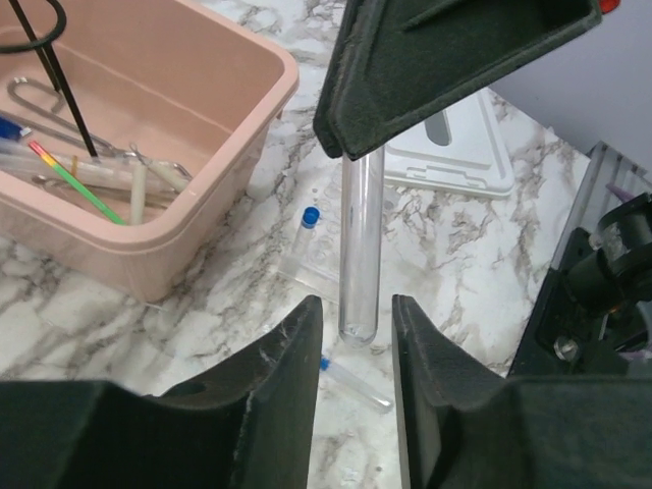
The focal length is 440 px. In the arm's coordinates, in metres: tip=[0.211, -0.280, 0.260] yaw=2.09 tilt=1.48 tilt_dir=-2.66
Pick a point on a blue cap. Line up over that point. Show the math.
Blue cap: at (312, 213)
Where the gripper would land: (359, 305)
Offset right in the picture ≈ 0.001 m
Offset up in the picture ≈ 0.156 m
Picture right, in the arm's axes = (cos(yaw), sin(yaw)) = (cos(2.09), sin(2.09)) = (-0.496, 0.868)
Picture up, in the arm's axes = (-sin(yaw), cos(yaw)) = (-0.868, -0.496)
Move = offset right * picture right + offset up * picture up = 0.001 * (-0.496, 0.868) + 0.156 * (-0.868, -0.496) = (-0.136, -0.077) m
Target = tip + move = (0.211, -0.280) + (-0.136, -0.077) = (0.075, -0.357) m
Length of the move = sqrt((-0.136)^2 + (-0.077)^2) = 0.156 m
Already lined up (within 0.02 m)? 0.156 >= 0.02, so no
